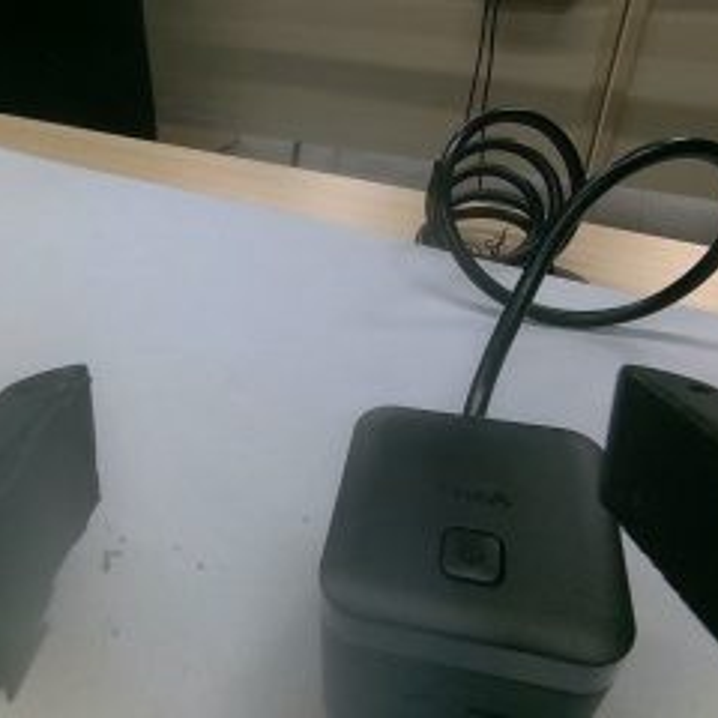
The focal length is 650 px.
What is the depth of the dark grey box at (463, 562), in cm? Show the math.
Actual size ≈ 5.9 cm
Edges: (321, 562), (620, 562)
Apparent size = 620 - 321 = 299 px
Depth = focal length * actual size / apparent size = 650 * 5.9 / 299 = 12.8 cm
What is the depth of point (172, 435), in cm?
24.1
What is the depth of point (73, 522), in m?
0.091
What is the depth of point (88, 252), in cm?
35.2
